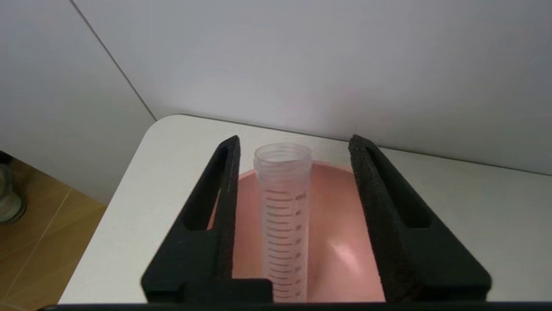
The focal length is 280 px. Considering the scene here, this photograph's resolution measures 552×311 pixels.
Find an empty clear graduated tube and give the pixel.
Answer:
[282,216]

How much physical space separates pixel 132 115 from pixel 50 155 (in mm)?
321

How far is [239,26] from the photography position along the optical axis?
177 mm

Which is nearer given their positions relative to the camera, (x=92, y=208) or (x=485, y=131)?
(x=485, y=131)

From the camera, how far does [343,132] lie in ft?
0.83

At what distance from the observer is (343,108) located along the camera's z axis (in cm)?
22.3

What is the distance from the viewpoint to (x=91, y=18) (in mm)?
198

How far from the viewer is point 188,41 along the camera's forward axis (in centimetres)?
19.7

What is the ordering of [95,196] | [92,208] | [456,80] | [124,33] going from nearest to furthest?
[456,80], [124,33], [95,196], [92,208]

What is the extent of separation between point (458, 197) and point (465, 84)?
102 millimetres

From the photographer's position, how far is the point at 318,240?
202mm

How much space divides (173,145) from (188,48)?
0.337 ft

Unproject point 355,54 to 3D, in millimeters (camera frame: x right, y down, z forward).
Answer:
(52, -63, 176)

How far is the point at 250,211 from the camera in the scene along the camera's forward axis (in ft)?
0.62

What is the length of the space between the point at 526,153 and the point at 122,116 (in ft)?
1.28

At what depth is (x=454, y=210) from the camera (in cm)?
22.6

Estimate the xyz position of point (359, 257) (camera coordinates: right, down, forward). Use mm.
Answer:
(58, 70, 188)

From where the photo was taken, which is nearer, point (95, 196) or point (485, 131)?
point (485, 131)
